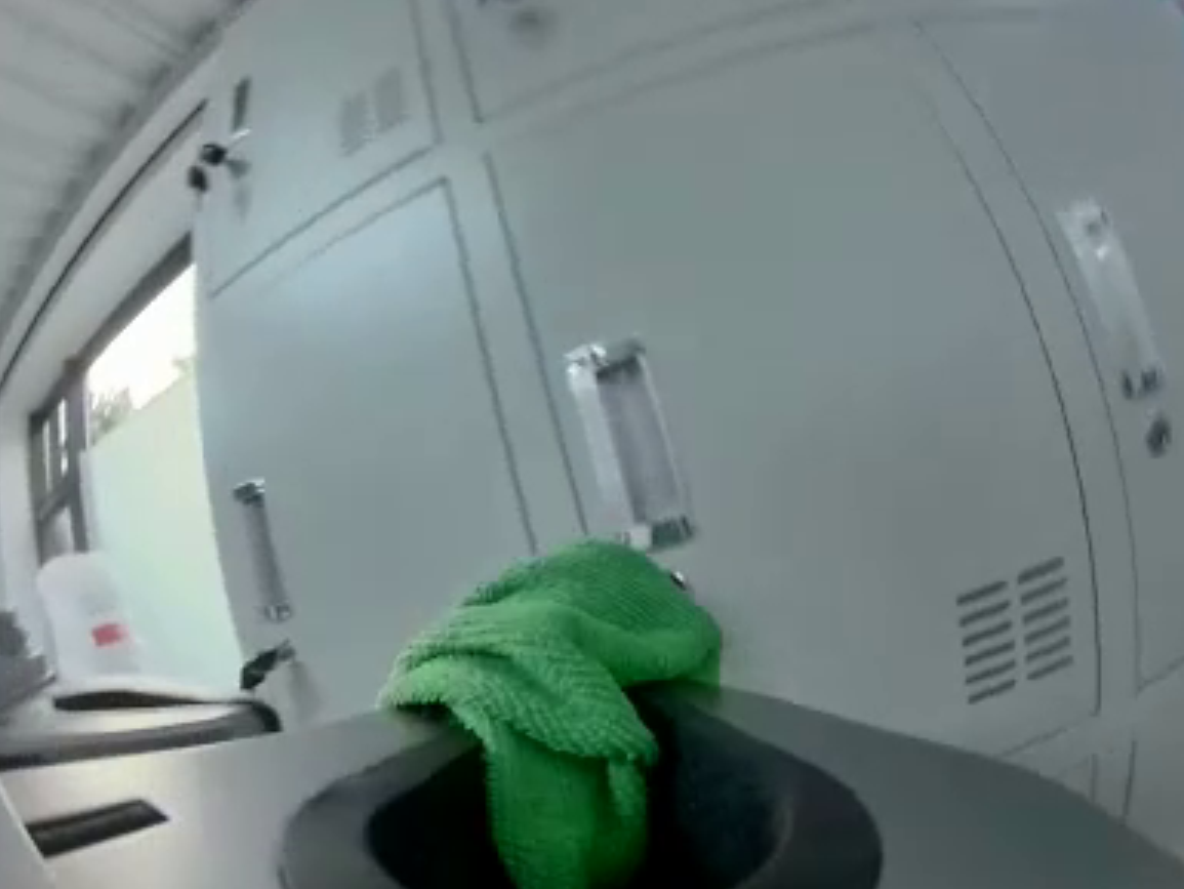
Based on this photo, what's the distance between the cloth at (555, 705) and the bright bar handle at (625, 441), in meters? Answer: 0.169
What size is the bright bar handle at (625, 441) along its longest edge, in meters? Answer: 0.111
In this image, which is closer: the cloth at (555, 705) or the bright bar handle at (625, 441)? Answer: cloth
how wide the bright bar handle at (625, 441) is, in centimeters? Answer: 4.0
